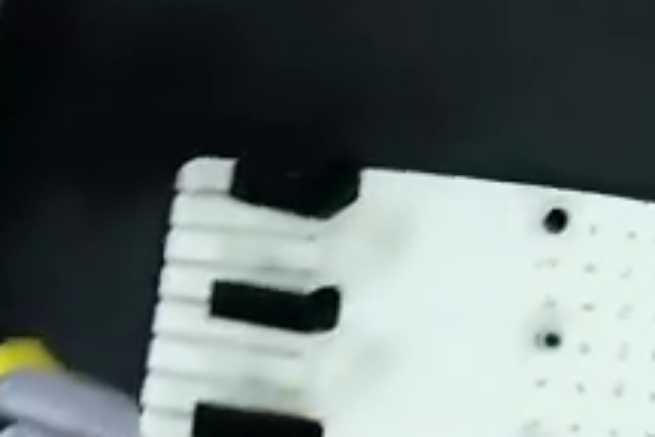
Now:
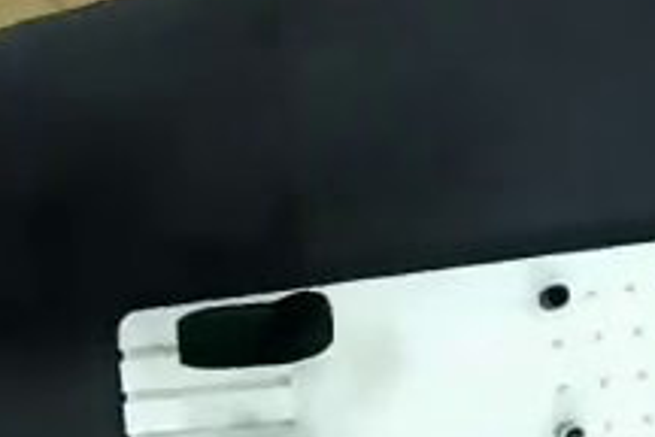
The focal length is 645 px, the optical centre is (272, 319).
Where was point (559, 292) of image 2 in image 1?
[560, 217]
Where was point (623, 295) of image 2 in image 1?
[621, 239]
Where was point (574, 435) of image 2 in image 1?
[551, 343]
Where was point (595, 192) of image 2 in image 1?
[611, 149]
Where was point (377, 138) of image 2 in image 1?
[432, 66]
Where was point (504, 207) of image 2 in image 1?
[529, 143]
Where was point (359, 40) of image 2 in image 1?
out of view
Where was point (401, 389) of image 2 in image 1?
[408, 267]
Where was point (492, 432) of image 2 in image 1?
[479, 322]
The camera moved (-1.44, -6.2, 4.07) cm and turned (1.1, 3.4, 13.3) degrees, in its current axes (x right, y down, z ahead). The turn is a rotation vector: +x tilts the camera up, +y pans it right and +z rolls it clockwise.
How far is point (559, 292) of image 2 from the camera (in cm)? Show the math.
In image 1: (560, 217)
Lens distortion: too large to triangulate
Estimated depth ≈ 25.7 cm
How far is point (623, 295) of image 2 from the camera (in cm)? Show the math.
In image 1: (621, 239)
Lens distortion: too large to triangulate
Estimated depth ≈ 25.7 cm
